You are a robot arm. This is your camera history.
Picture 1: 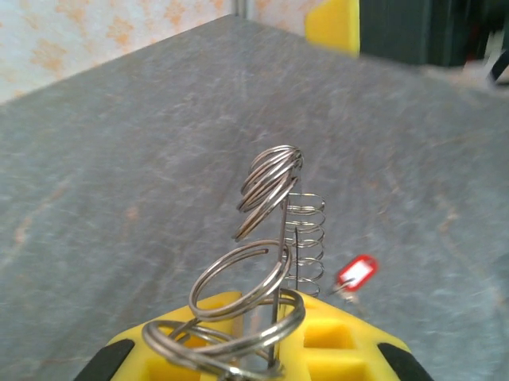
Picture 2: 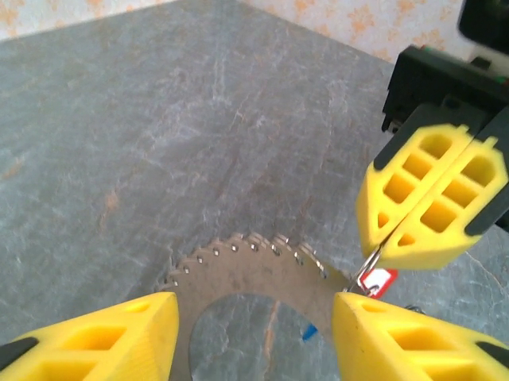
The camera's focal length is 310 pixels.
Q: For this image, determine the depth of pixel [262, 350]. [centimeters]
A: Its depth is about 21.7 cm.
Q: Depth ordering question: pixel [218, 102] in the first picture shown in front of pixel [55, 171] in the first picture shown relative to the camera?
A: No.
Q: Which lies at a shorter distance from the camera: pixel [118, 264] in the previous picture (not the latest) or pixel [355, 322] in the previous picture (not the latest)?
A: Pixel [355, 322] in the previous picture (not the latest) is closest.
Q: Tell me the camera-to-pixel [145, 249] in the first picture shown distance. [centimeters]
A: The camera is 31.5 cm from pixel [145, 249] in the first picture shown.
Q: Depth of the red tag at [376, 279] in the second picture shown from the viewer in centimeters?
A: Roughly 26.6 cm.
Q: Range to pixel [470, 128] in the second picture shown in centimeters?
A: That's 12.9 cm.
